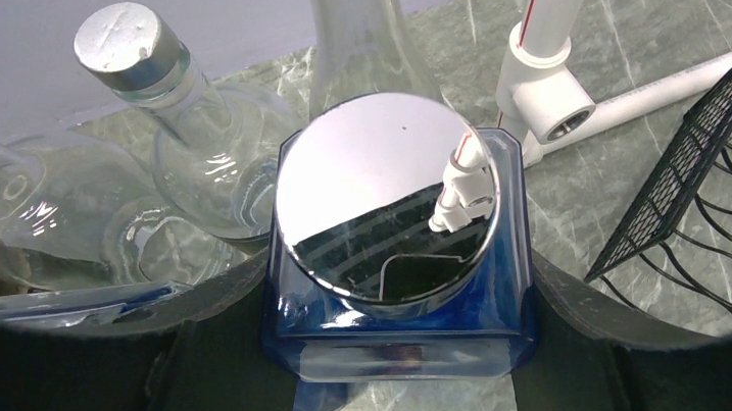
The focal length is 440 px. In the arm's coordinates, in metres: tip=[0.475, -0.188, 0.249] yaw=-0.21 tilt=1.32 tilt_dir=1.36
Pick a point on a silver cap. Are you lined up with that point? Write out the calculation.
Silver cap: pixel (128, 44)
Where the gripper would land if lowered straight down: (410, 238)
Error right in the image: about -0.106 m
Error up in the image: about 0.067 m
Image right, in the arm's axes = (cos(yaw), sin(yaw)) = (cos(-0.21), sin(-0.21)) = (0.978, -0.208)
Image up, in the arm's axes = (-sin(yaw), cos(yaw)) = (0.208, 0.978)
Move = error right * image right + error up * image up = -0.106 * (0.978, -0.208) + 0.067 * (0.208, 0.978) = (-0.090, 0.088) m
New position = tip + move = (0.475, -0.188) + (-0.090, 0.088) = (0.385, -0.100) m
Length of the move = sqrt((-0.090)^2 + 0.088^2) = 0.126 m
Lined up (within 0.02 m)? 0.126 >= 0.02, so no
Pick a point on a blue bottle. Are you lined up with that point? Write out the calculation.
Blue bottle: pixel (398, 301)
Where the gripper would land if lowered straight down: (410, 238)
Error right in the image: about -0.001 m
Error up in the image: about -0.031 m
Image right, in the arm's axes = (cos(yaw), sin(yaw)) = (cos(-0.21), sin(-0.21)) = (0.978, -0.208)
Image up, in the arm's axes = (-sin(yaw), cos(yaw)) = (0.208, 0.978)
Move = error right * image right + error up * image up = -0.001 * (0.978, -0.208) + (-0.031) * (0.208, 0.978) = (-0.007, -0.030) m
New position = tip + move = (0.475, -0.188) + (-0.007, -0.030) = (0.468, -0.218) m
Length of the move = sqrt((-0.007)^2 + (-0.030)^2) = 0.031 m
Lined up (within 0.02 m)? 0.031 >= 0.02, so no
